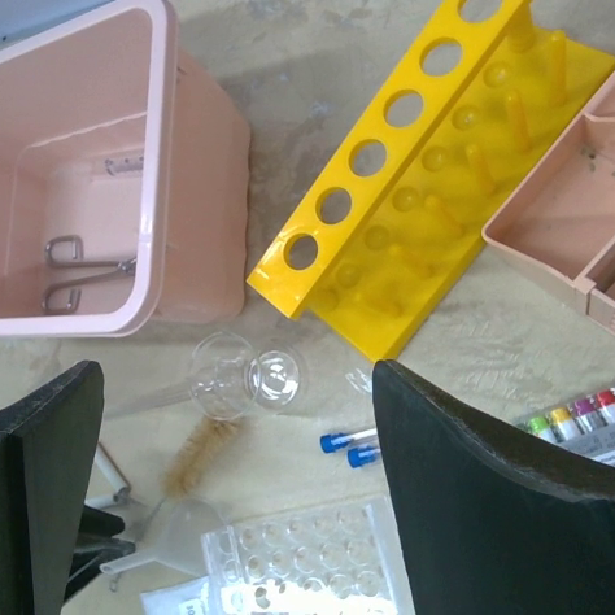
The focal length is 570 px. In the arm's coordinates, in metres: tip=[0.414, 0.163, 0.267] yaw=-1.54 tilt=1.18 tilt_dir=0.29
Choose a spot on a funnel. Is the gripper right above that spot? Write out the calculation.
Funnel: pixel (241, 378)
Going straight down, the gripper lands at: (448, 406)
Gap right in the picture ≈ -0.152 m
Gap up in the picture ≈ 0.025 m
Picture right, in the arm's axes = (cos(yaw), sin(yaw)) = (cos(-1.54), sin(-1.54)) = (0.031, -1.000)
Picture up, in the arm's axes = (-sin(yaw), cos(yaw)) = (1.000, 0.031)
Move = gap right * picture right + gap up * picture up = -0.152 * (0.031, -1.000) + 0.025 * (1.000, 0.031) = (0.020, 0.153) m
Goal = tip + move = (0.414, 0.163) + (0.020, 0.153) = (0.434, 0.316) m
Distance to move = sqrt(0.020^2 + 0.153^2) = 0.154 m
Lined up (within 0.02 m)? 0.154 >= 0.02, so no
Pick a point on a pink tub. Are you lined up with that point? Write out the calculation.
Pink tub: pixel (35, 127)
Going straight down, the gripper lands at: (448, 406)
Gap right in the picture ≈ -0.327 m
Gap up in the picture ≈ 0.255 m
Picture right, in the arm's axes = (cos(yaw), sin(yaw)) = (cos(-1.54), sin(-1.54)) = (0.031, -1.000)
Picture up, in the arm's axes = (-sin(yaw), cos(yaw)) = (1.000, 0.031)
Move = gap right * picture right + gap up * picture up = -0.327 * (0.031, -1.000) + 0.255 * (1.000, 0.031) = (0.245, 0.335) m
Goal = tip + move = (0.414, 0.163) + (0.245, 0.335) = (0.659, 0.498) m
Distance to move = sqrt(0.245^2 + 0.335^2) = 0.415 m
Lined up (within 0.02 m)? 0.415 >= 0.02, so no
